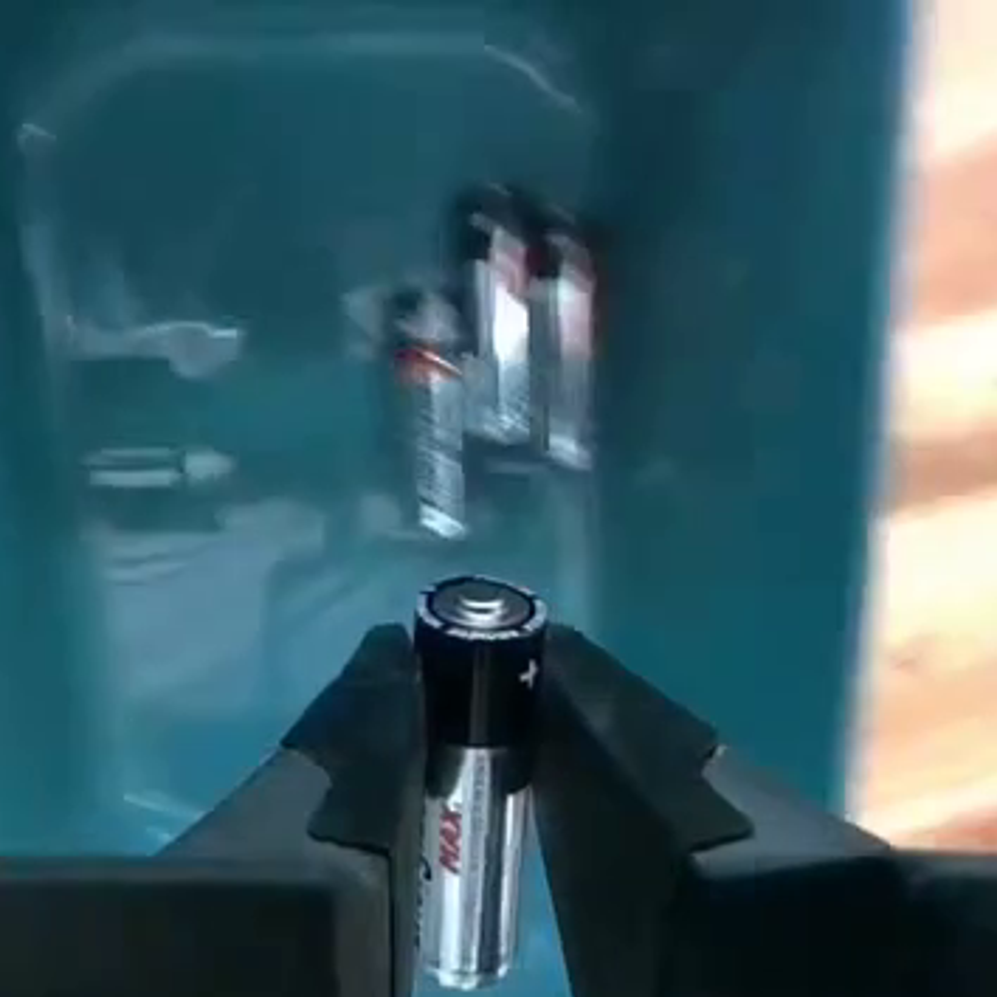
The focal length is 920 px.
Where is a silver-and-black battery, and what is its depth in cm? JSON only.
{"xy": [423, 319], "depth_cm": 19.4}
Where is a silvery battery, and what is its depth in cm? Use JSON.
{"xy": [480, 798], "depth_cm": 9.8}
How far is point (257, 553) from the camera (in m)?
0.203
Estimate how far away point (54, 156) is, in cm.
17.8
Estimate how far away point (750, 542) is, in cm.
16.6
